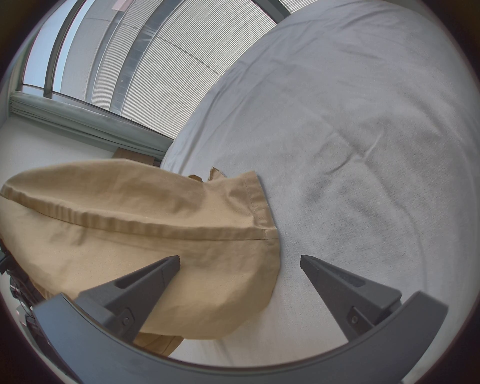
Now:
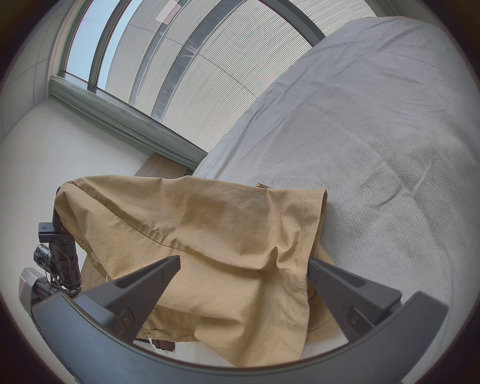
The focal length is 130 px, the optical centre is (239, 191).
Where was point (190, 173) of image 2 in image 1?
[159, 163]
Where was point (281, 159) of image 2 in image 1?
[243, 138]
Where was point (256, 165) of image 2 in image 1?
[220, 147]
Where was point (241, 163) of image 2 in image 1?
[207, 146]
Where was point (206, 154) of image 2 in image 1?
[172, 140]
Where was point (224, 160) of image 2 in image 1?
[190, 145]
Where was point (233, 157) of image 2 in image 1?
[199, 141]
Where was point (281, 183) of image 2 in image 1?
[244, 161]
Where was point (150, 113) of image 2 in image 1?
[109, 107]
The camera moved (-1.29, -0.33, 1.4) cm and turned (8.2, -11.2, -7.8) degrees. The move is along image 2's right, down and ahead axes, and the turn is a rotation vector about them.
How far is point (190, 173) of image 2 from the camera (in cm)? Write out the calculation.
In image 1: (159, 163)
Lens distortion: too large to triangulate
Estimated depth ~ 135.5 cm
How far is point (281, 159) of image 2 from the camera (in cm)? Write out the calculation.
In image 1: (243, 138)
Lens distortion: small
With the camera's turn undone = (243, 138) rotated by (-8.2, 11.2, 7.8) degrees = (274, 160)
Disparity in x = 274 - 281 = -7 px, too small to triangulate
Estimated depth ~ 24.3 cm
